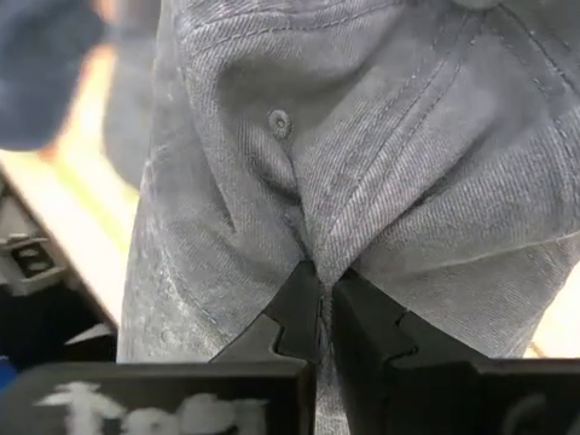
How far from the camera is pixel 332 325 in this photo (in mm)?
94

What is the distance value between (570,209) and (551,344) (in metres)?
0.169

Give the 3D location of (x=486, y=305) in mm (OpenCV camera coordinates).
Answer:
(63, 28, 126)

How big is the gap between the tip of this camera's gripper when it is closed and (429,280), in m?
0.033

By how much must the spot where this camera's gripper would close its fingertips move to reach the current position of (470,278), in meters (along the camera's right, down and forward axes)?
(0.045, 0.002, 0.013)

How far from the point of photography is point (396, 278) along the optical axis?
0.380 feet

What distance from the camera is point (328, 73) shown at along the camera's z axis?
0.112m

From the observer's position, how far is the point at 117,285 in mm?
403

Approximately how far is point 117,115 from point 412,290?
0.277 m

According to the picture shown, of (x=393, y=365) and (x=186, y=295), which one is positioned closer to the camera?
(x=393, y=365)

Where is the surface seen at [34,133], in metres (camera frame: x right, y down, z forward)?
(-0.246, -0.081, 0.375)

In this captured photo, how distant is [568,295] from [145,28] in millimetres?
343

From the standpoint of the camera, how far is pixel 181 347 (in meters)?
0.134

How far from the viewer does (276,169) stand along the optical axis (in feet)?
0.371

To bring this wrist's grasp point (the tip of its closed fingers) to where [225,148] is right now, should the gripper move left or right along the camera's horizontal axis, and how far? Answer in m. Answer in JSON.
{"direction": "left", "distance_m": 0.030}

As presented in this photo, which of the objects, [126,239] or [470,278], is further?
[126,239]

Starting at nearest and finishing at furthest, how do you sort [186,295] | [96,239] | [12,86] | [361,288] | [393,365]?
[393,365]
[361,288]
[186,295]
[12,86]
[96,239]

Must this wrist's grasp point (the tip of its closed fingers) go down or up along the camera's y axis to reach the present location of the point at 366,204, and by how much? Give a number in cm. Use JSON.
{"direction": "up", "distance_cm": 2.1}

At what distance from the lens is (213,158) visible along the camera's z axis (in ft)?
0.372

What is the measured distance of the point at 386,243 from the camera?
0.107m

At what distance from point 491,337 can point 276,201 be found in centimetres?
8.5

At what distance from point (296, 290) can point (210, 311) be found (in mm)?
50

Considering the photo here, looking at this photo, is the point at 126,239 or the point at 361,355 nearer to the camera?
the point at 361,355

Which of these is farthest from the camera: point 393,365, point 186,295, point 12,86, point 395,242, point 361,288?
point 12,86

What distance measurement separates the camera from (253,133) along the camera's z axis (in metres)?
0.114

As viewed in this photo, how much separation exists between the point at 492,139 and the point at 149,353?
5.29 inches

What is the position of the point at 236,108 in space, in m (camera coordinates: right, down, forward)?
(-0.015, -0.031, 0.111)
